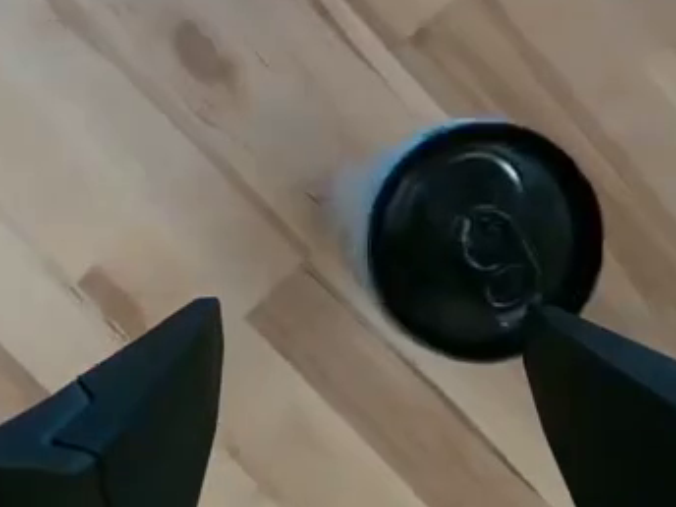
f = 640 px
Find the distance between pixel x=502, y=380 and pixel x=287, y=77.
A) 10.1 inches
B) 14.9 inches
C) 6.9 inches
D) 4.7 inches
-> C
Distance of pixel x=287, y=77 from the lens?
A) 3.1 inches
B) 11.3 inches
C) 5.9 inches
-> B
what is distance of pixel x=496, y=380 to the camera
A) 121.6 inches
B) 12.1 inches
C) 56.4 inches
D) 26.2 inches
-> B
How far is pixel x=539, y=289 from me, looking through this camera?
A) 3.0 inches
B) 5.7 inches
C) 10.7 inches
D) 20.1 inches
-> B
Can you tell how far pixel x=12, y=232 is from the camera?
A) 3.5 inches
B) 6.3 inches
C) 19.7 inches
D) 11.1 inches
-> D
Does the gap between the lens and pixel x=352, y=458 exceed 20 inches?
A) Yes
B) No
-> B
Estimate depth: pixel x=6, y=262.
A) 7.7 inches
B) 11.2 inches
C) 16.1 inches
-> B
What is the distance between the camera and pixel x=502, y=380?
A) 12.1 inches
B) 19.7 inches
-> A
